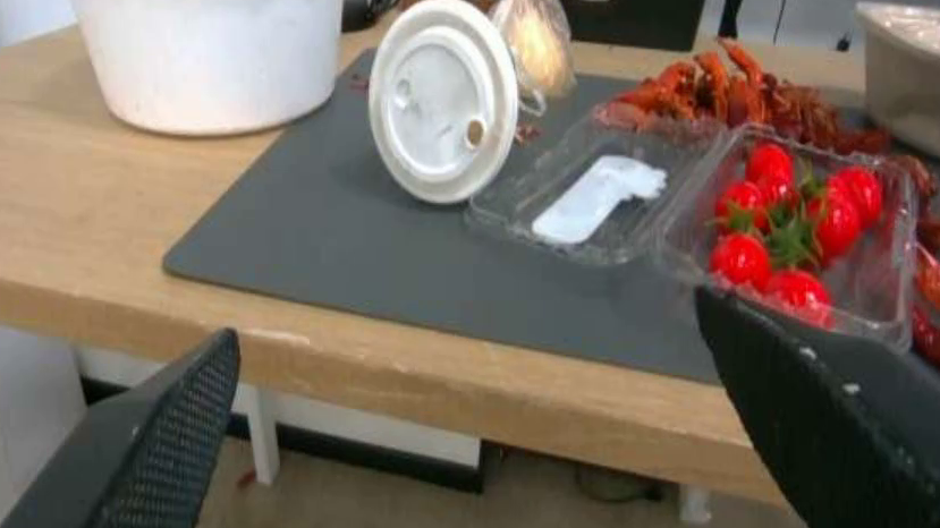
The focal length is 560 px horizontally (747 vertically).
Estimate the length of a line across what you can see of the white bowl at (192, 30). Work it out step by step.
Physical size ~ 18.8 cm
Edges: (82, 33), (341, 27)
Size in the image = sqrt((341 - 82)**2 + (33 - 27)**2) = 259 px
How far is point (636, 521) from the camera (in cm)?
117.3
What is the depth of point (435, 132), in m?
0.322
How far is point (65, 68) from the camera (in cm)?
52.9
